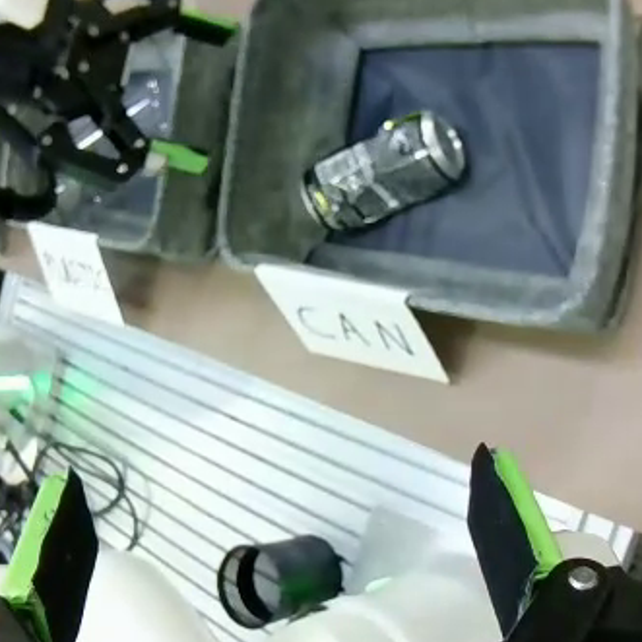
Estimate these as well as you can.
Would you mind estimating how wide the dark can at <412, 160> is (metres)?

approx. 0.056 metres

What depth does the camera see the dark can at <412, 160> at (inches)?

approx. 18.5 inches

